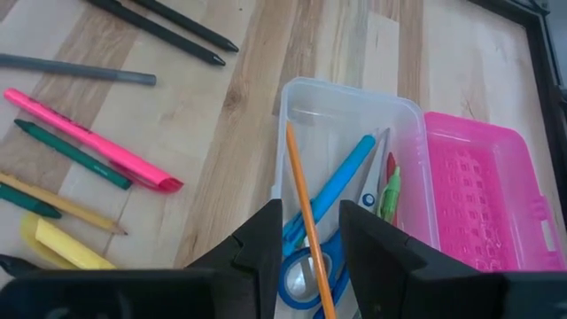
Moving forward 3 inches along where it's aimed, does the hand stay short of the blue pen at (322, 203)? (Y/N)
Y.
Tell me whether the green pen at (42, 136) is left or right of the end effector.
Left.
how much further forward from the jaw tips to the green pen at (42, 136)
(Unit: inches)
Around 3.7 inches.
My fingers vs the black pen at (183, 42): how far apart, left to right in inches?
Left: 3.9 inches.
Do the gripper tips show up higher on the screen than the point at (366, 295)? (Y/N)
Y.
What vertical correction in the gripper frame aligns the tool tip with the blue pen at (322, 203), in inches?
Down: 2.2 inches.
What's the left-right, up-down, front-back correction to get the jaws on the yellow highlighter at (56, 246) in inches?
Left: 6.0 inches, down: 2.2 inches, forward: 2.0 inches.
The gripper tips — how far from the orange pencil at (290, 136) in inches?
Around 5.2 inches.
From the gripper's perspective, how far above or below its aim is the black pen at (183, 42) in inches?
Up: 2.5 inches.
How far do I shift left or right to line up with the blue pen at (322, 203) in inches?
Right: 0.8 inches.
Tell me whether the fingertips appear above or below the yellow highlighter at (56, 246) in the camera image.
Above.
